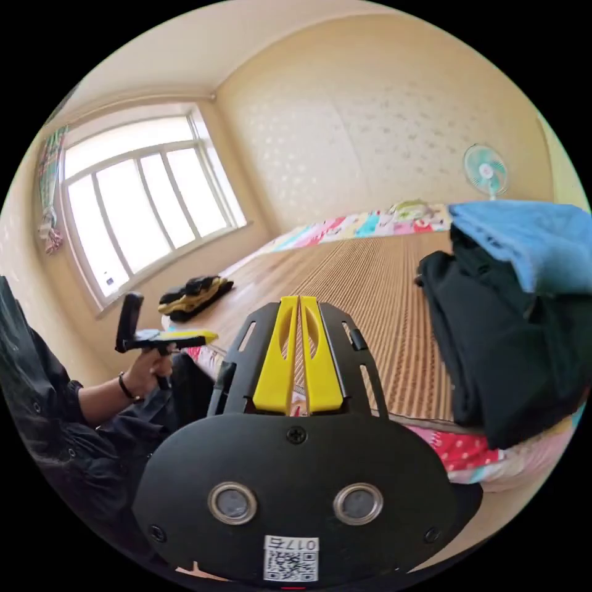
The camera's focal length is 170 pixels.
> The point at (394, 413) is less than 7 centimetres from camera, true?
nope
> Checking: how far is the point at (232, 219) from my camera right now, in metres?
1.837 metres
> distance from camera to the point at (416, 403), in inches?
6.1 inches
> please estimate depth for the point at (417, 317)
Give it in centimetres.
26.9 centimetres
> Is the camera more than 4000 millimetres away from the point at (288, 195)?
nope
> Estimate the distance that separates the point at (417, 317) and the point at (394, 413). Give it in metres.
0.186 metres
